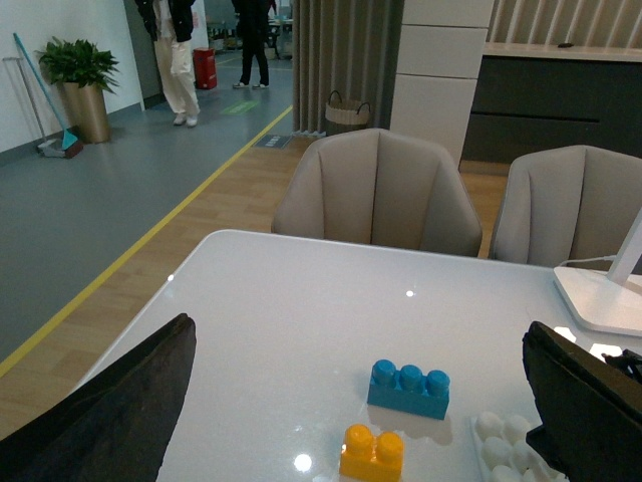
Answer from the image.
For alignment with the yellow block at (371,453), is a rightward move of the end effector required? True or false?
True.
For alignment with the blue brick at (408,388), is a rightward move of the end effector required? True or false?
True.
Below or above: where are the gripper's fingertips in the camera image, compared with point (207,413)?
Above.
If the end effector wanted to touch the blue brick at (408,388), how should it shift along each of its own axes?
Right: 94 millimeters, then down: 305 millimeters, then forward: 243 millimeters.
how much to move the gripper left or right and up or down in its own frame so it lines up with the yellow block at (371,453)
Right: 42 millimeters, then down: 302 millimeters.
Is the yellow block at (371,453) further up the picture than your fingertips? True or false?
False.
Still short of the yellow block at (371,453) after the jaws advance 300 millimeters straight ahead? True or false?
False.
